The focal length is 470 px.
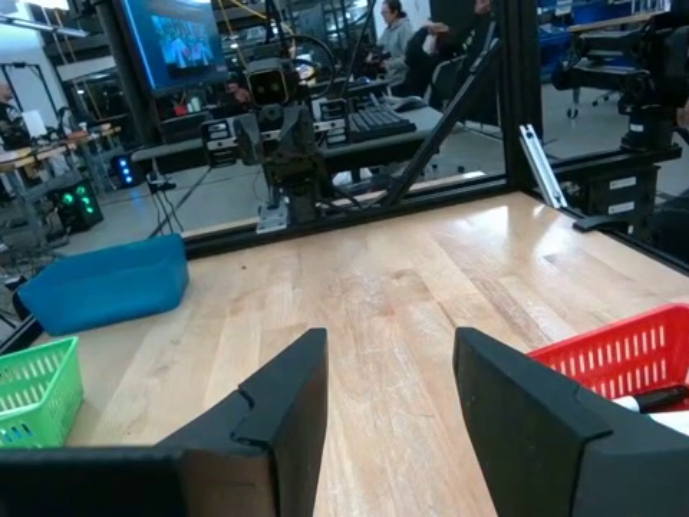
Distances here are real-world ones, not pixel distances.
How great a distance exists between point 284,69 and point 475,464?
1.596ft

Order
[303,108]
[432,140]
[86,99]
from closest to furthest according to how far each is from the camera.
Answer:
[303,108] → [432,140] → [86,99]

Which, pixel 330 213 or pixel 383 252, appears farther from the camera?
pixel 330 213

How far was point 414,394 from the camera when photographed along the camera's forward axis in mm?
362

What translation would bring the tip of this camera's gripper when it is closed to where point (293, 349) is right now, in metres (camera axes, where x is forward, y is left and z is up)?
(-0.016, 0.020, 0.002)

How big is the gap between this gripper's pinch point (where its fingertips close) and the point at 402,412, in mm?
257

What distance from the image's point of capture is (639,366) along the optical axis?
311mm

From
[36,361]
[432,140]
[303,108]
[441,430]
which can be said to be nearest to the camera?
[441,430]

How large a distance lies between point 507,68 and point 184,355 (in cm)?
61.1

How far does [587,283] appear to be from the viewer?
1.528 ft

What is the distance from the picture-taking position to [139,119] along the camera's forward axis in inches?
42.43

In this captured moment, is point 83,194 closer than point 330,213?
No

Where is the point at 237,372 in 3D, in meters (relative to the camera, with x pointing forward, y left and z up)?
(0.435, 0.100, -0.107)

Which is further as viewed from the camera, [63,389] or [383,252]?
[383,252]

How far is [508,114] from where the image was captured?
73.1cm

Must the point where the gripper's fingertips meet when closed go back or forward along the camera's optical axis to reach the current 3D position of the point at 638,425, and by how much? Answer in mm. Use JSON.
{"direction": "back", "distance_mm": 48}

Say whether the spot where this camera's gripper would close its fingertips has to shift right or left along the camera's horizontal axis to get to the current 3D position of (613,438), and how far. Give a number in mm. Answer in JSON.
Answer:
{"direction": "right", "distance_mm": 24}

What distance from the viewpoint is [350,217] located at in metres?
0.76

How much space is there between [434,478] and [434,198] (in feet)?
1.77

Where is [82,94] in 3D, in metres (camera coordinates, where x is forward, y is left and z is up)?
(4.134, 2.342, 1.469)

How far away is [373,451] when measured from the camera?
31.6 centimetres

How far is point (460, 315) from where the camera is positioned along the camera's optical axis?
1.494 feet

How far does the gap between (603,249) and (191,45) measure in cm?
118.7

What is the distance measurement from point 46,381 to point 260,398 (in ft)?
1.48

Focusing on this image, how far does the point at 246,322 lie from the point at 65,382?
0.19 m

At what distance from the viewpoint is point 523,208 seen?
0.69 metres

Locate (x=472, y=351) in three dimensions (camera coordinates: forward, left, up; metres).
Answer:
(0.092, -0.026, -0.018)
